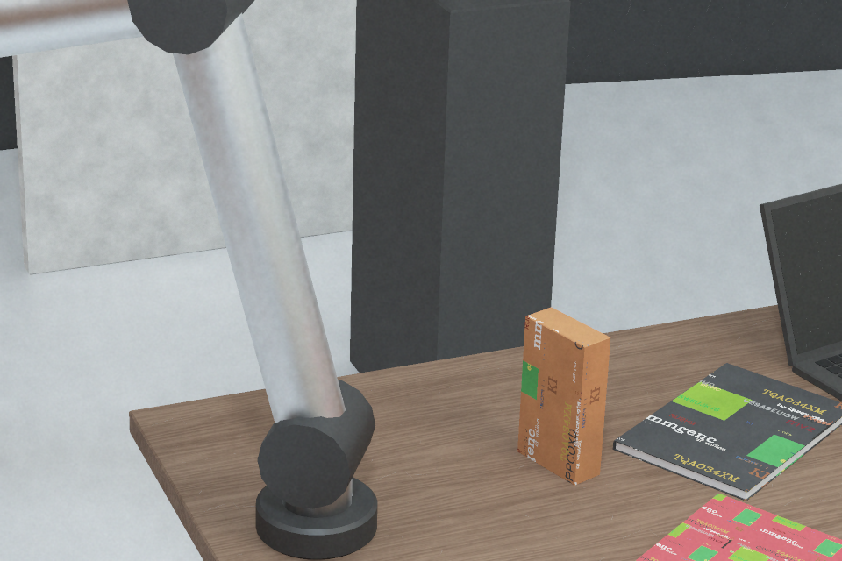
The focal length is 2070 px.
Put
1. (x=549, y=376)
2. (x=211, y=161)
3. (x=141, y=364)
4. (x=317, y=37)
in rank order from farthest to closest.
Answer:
1. (x=317, y=37)
2. (x=141, y=364)
3. (x=549, y=376)
4. (x=211, y=161)

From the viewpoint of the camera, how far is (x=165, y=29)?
1841mm

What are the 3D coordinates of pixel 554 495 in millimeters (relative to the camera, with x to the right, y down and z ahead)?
(140, 225, 2159)

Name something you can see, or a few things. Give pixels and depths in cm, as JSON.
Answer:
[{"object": "book", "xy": [733, 430], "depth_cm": 227.3}]

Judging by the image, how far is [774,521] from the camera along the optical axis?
2.088 m

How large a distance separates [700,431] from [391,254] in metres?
1.711

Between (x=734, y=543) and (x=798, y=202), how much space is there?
1.769ft

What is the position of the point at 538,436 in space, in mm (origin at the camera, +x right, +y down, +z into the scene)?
(125, 167, 2205)

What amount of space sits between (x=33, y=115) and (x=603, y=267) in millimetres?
1317

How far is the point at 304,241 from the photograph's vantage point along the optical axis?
478.6cm

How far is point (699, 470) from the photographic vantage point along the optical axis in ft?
7.194

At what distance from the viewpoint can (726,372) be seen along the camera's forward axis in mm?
2397

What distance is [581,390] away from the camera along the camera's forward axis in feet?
6.989

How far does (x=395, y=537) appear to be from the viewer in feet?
6.811

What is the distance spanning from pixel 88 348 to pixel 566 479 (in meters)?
2.243

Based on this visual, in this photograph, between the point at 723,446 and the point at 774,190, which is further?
the point at 774,190

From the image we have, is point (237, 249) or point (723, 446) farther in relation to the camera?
point (723, 446)

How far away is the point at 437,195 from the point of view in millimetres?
3671
